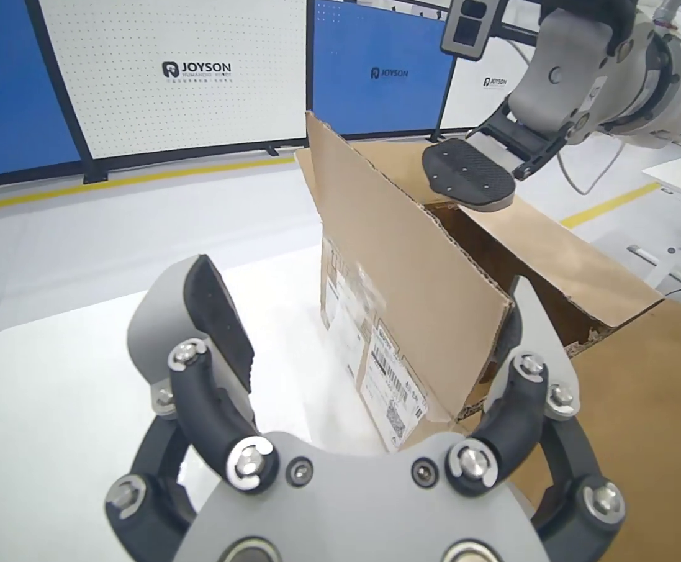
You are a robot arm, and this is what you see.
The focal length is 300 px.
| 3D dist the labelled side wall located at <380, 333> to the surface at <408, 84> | 10 ft |
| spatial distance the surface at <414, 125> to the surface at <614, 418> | 11 ft |
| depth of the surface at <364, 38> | 7 ft |
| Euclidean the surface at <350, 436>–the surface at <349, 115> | 9 ft |
